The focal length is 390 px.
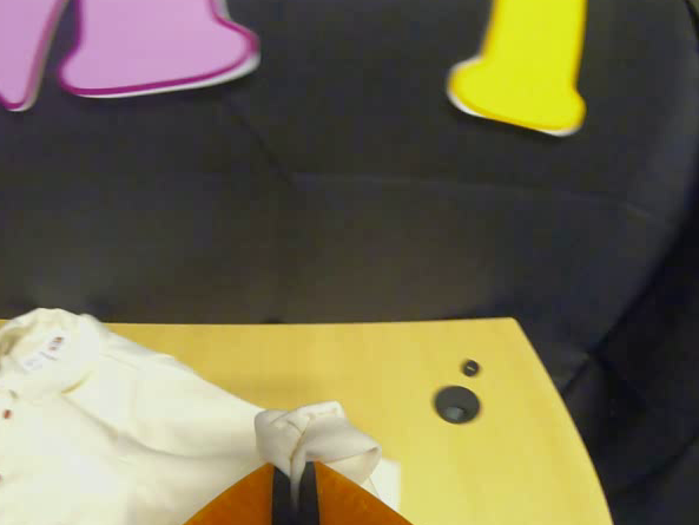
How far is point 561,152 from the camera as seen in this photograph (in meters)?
0.332

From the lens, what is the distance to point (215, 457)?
0.838 ft

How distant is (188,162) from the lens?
28.5cm

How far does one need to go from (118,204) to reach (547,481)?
1.666 feet

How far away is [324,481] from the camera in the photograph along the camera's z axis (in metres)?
0.111

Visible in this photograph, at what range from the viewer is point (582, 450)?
29.9 cm

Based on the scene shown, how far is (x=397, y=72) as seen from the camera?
0.262 meters

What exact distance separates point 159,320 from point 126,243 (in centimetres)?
13.9

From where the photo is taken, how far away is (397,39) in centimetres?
24.2

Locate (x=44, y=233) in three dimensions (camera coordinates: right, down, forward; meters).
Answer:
(-0.312, -0.047, 0.298)

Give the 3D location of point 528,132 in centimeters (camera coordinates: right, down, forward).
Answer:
(17.4, -14.3, 31.3)

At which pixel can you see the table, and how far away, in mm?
[513,484], 271 mm

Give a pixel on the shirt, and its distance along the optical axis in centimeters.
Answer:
[4,471], 18.6 centimeters

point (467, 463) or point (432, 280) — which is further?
point (432, 280)

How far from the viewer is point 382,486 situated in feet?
0.863

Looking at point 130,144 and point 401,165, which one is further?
point 401,165

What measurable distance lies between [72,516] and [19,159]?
36.0cm

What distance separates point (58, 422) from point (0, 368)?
0.154 meters

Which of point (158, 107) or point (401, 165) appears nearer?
point (158, 107)
